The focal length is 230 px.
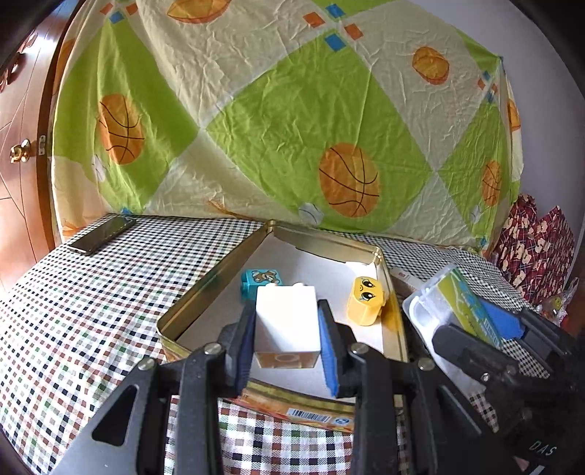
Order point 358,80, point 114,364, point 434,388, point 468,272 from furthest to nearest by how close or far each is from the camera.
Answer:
point 468,272
point 358,80
point 114,364
point 434,388

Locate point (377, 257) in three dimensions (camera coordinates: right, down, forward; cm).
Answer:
(14.9, 1.3, 34.2)

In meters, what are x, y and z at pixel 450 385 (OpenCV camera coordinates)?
(0.056, 0.046, 0.050)

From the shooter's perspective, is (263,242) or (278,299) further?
(263,242)

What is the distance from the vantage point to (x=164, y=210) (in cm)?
42.6

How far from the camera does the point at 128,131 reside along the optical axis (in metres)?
0.329

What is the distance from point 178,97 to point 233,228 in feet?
0.997

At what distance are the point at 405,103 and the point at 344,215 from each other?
31.1 centimetres

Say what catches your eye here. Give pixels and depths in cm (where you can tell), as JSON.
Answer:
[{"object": "yellow face block", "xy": [365, 300], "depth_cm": 23.5}, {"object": "dark phone", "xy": [104, 234], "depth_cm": 32.6}, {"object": "teal block", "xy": [260, 281]}, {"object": "tall white block", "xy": [286, 321], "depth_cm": 10.5}, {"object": "open gold tin", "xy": [204, 292], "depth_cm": 21.2}]

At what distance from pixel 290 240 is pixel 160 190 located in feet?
0.966

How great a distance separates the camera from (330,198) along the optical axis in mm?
459

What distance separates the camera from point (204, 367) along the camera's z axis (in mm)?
66

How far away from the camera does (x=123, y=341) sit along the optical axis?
0.531ft

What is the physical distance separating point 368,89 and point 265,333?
488 millimetres

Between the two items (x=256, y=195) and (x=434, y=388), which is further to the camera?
(x=256, y=195)

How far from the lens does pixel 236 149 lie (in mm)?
401

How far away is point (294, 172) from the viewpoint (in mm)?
428

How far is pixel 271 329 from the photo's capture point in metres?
0.102
